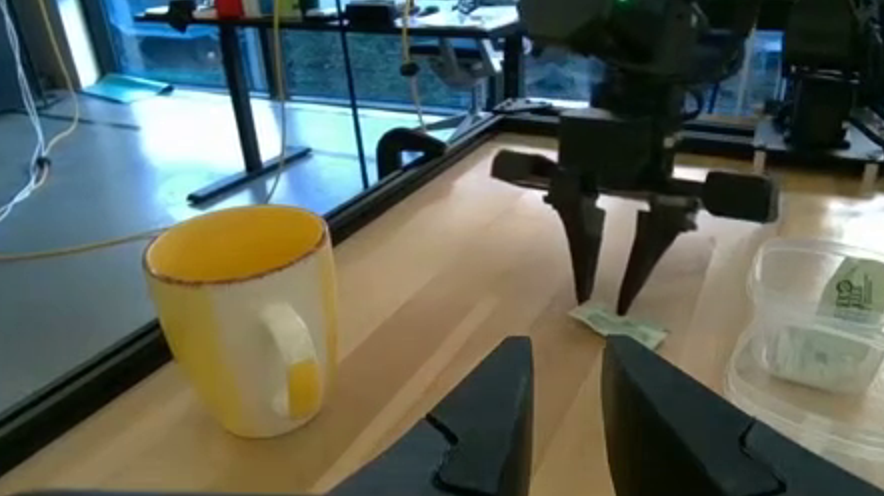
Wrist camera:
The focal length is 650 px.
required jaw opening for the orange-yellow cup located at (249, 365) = 3.1 inches
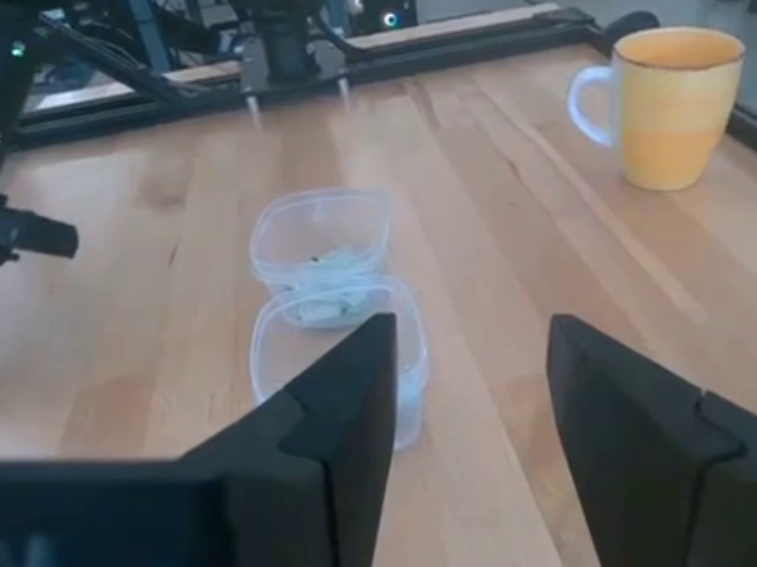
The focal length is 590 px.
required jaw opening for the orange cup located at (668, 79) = 4.4 inches
